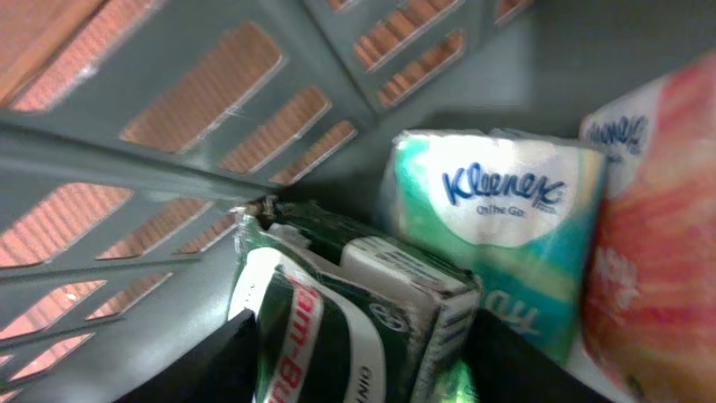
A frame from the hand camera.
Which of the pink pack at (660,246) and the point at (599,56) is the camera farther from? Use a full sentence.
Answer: Of the pair the pink pack at (660,246) and the point at (599,56), the one farther out is the point at (599,56).
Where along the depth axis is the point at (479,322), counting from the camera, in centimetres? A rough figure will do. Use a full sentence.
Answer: In this image, the depth of the point at (479,322) is roughly 8 centimetres.
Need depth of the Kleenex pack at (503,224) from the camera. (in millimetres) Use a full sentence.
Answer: Seen from the camera, the Kleenex pack at (503,224) lies at a depth of 83 millimetres.
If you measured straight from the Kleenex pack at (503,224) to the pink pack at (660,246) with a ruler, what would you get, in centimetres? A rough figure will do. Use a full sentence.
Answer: The real-world distance between the Kleenex pack at (503,224) and the pink pack at (660,246) is approximately 3 centimetres.
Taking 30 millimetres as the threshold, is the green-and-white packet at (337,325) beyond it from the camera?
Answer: Yes.
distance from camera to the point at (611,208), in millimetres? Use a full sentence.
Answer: Relative to the camera, the point at (611,208) sits at a depth of 81 millimetres.
